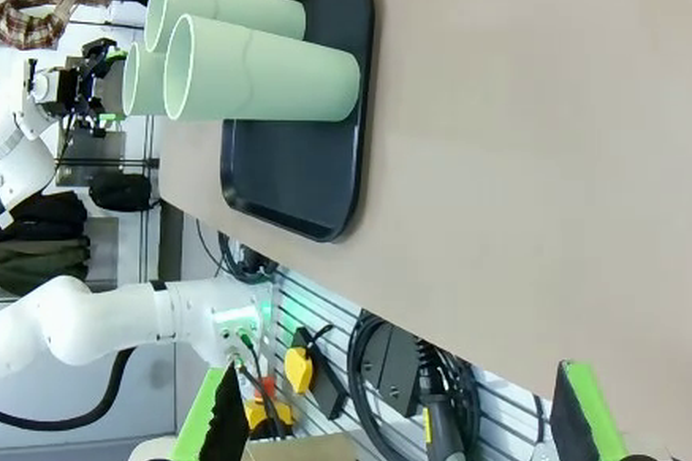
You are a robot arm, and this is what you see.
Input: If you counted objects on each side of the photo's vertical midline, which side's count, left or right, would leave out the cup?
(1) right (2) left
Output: (1) right
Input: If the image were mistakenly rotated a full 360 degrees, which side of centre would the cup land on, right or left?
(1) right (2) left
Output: (2) left
